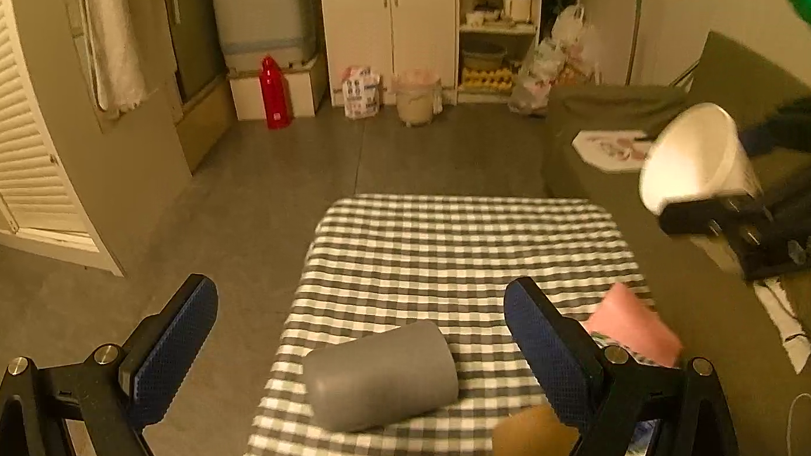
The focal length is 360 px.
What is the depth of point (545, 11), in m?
1.667
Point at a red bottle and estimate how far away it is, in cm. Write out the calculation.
Location: (275, 94)
Opposite edges: (267, 55), (280, 128)
Size in the image = sqrt((280 - 267)^2 + (128 - 55)^2) = 74 px
Actual size: about 38.8 cm
Distance from the camera = focal length * actual size / size in the image = 360 * 38.8 / 74 = 188.8 cm
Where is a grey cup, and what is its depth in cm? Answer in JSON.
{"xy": [382, 374], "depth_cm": 21.0}
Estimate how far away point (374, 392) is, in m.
0.203
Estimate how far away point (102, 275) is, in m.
1.004
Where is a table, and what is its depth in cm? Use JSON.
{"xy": [461, 240], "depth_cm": 39.9}
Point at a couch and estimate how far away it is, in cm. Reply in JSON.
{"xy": [636, 111], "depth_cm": 90.9}
